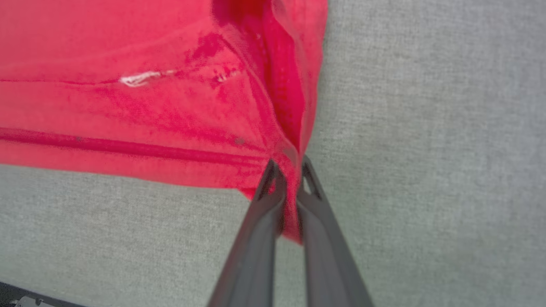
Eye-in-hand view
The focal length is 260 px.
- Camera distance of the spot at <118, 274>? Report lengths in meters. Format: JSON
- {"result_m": 0.150}
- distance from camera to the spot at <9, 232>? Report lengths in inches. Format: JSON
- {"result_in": 6.2}
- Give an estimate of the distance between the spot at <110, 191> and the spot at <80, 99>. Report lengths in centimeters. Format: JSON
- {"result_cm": 5.3}
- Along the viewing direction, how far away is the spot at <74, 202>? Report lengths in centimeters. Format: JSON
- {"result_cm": 14.8}
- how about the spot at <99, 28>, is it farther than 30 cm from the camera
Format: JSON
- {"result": false}
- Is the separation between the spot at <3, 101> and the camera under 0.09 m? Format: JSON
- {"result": false}
